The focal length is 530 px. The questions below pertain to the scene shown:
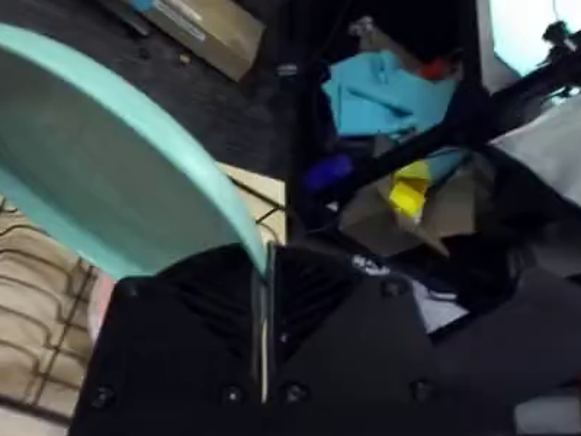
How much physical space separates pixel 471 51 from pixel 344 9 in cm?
89.4

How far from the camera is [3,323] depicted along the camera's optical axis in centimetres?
50.4

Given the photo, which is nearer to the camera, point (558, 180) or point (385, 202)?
point (558, 180)

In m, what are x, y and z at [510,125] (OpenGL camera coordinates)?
(0.516, 0.218, -1.283)

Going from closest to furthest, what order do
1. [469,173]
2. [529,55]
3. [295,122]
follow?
1. [529,55]
2. [469,173]
3. [295,122]

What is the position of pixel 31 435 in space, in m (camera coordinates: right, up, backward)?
(-0.244, -0.205, -0.490)

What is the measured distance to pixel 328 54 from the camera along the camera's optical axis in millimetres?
2256

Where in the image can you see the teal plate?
(77,157)

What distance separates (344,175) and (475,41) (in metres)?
0.530

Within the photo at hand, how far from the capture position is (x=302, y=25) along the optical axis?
2.359m

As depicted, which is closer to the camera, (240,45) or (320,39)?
(240,45)

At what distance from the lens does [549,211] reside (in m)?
2.119

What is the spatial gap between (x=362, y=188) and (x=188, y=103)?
0.677 meters

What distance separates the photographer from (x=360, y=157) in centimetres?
185.0

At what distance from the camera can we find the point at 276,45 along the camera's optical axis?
7.248ft

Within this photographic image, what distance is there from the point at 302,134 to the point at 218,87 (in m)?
0.380

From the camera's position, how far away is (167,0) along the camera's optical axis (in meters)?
1.784

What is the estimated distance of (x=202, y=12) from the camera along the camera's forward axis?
6.113 feet
